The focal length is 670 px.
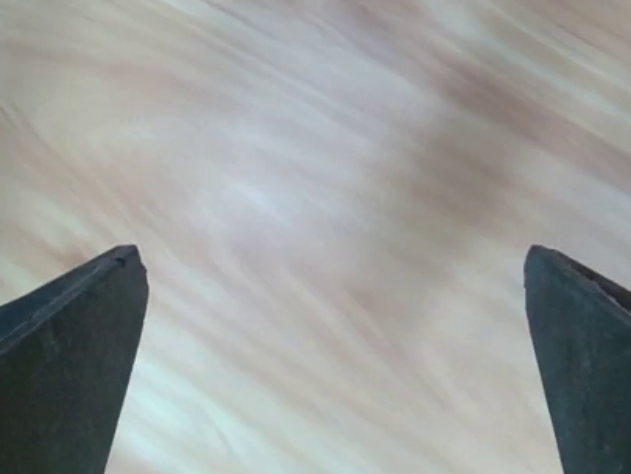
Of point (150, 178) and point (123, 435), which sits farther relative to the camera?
point (123, 435)

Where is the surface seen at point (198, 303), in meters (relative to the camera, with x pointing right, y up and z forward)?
(-0.049, -0.028, 0.289)

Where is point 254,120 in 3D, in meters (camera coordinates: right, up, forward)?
(-0.024, 0.047, 0.267)

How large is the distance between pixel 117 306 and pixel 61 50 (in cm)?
18.9

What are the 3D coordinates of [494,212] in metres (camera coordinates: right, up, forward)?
(0.068, 0.009, 0.252)

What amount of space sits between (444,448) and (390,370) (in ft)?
0.126

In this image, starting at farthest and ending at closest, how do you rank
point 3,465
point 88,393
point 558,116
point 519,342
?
point 519,342 > point 558,116 > point 88,393 > point 3,465

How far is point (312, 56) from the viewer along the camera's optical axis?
257mm

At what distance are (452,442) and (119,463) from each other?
0.151 m

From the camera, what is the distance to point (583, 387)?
0.372 ft

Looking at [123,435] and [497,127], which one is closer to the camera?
[497,127]

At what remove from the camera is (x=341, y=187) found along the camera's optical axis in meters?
0.264

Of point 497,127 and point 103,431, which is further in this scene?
point 497,127

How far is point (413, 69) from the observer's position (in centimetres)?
24.8

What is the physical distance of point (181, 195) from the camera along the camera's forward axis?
0.281m

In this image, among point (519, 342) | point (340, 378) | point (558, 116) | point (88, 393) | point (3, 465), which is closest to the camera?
point (3, 465)

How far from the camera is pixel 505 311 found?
25.9 cm

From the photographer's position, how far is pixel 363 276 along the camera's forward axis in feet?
0.884

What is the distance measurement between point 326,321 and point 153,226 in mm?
84

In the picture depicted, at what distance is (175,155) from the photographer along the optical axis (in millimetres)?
278

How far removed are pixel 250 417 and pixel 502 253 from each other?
128 mm

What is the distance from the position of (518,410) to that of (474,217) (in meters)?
0.079

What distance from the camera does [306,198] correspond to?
269 millimetres
